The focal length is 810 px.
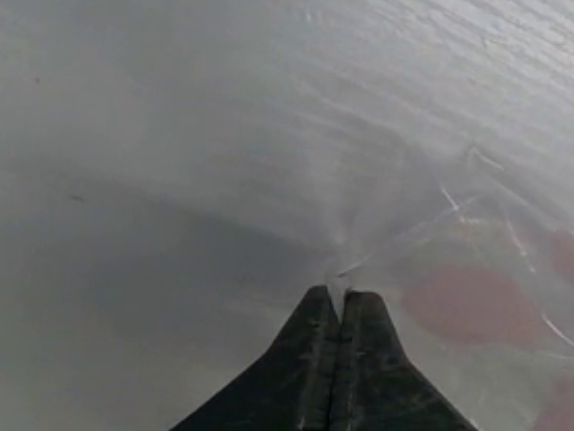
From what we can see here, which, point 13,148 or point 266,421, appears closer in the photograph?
point 266,421

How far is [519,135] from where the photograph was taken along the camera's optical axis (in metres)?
0.158

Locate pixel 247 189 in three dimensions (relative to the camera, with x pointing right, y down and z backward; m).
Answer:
(-0.007, -0.005, -0.151)

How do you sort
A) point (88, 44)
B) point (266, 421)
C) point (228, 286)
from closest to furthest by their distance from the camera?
point (266, 421) → point (88, 44) → point (228, 286)

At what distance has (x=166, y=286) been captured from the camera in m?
0.154

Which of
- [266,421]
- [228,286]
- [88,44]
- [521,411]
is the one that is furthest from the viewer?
[521,411]

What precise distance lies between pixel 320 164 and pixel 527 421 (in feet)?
0.260

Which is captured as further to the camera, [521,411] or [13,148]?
[521,411]

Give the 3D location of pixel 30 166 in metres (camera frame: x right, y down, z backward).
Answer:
(-0.043, -0.008, -0.141)

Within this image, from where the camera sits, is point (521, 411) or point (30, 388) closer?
point (30, 388)

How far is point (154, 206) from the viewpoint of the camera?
0.148 metres

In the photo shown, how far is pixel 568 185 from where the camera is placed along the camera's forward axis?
165 millimetres

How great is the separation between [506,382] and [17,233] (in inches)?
4.13

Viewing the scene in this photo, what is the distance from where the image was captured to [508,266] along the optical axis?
0.549ft

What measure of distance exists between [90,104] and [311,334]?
0.056m

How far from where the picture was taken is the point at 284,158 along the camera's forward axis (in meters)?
0.150

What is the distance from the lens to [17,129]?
0.455ft

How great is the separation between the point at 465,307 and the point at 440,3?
63mm

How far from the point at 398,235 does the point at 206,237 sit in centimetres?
3.8

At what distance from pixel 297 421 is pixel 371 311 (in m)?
0.043

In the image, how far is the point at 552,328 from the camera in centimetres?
17.4

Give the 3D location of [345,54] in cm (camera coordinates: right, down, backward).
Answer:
(1.1, -2.9, -14.5)

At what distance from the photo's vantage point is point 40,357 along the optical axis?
154 millimetres
